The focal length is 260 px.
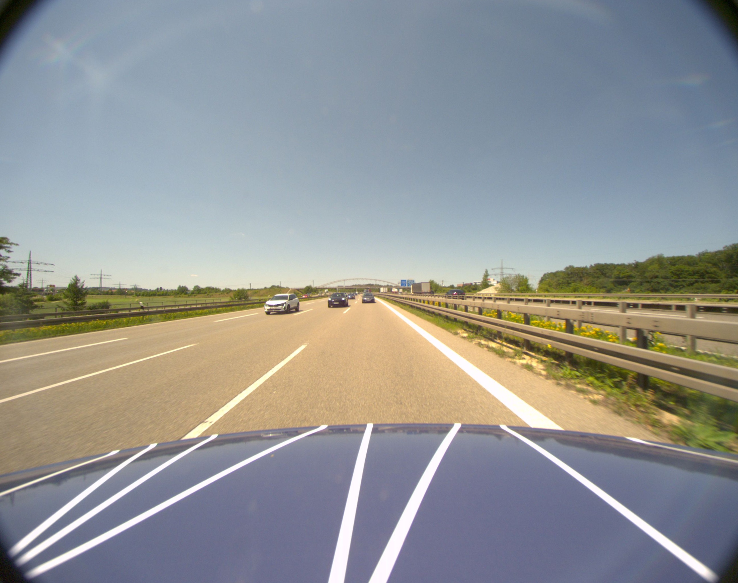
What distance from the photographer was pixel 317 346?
26.7 ft

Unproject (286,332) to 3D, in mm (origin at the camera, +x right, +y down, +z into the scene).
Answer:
(-3654, 1647, 11310)

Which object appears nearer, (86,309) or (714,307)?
(714,307)

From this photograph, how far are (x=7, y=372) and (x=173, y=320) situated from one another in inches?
490

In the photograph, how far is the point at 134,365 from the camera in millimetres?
6522

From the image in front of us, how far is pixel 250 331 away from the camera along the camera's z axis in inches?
482

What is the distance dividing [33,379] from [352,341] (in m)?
7.37

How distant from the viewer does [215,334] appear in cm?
1157

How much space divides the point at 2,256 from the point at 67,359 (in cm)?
2683

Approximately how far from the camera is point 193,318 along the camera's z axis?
19.9 metres

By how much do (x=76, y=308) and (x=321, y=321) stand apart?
3479 centimetres

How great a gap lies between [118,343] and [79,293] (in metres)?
31.9

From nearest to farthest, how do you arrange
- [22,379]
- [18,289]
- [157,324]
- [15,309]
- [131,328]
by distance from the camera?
[22,379], [131,328], [157,324], [18,289], [15,309]

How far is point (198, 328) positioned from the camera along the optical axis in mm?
13632

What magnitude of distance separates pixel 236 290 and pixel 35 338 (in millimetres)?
62295

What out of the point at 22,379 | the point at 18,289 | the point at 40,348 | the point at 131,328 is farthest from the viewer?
the point at 18,289

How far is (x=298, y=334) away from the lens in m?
10.8

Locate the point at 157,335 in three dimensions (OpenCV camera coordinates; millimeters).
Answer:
(-9622, 1851, 11710)

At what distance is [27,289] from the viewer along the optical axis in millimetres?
26962

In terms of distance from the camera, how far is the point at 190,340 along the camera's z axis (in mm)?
10075

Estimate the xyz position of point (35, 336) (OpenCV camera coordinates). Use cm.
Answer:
(-1403, 175, 1086)

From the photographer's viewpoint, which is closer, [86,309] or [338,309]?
[338,309]

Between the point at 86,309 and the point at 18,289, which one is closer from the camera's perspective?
the point at 18,289
